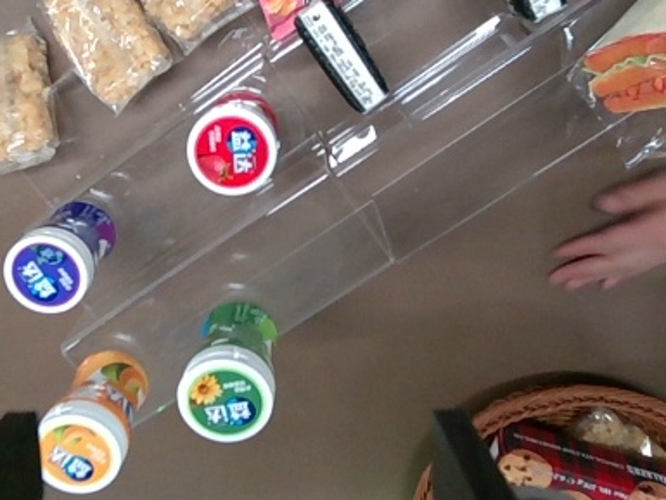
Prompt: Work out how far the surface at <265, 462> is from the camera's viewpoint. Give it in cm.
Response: 68 cm.

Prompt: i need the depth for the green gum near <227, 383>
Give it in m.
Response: 0.38 m.

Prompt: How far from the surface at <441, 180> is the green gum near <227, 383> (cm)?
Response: 28 cm.

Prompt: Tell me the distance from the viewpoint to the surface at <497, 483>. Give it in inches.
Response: 4 in.

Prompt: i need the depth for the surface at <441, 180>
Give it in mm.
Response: 580 mm.

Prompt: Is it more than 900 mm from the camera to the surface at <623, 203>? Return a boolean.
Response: False

